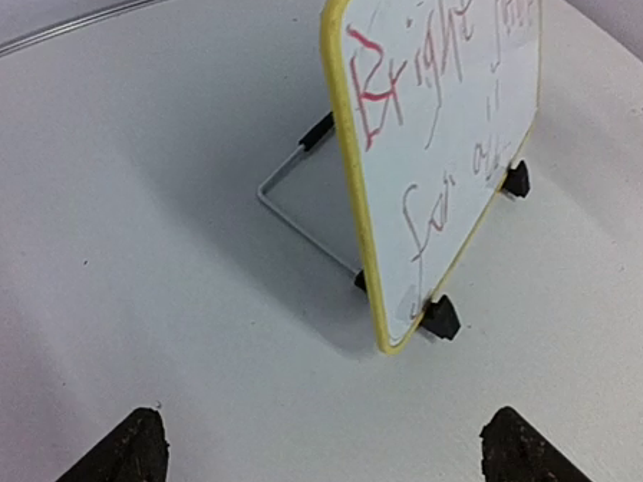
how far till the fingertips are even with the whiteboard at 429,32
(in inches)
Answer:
5.8 in in the pointing direction.
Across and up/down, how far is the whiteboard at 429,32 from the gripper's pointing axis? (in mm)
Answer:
Move 42 mm to the right and 60 mm up.
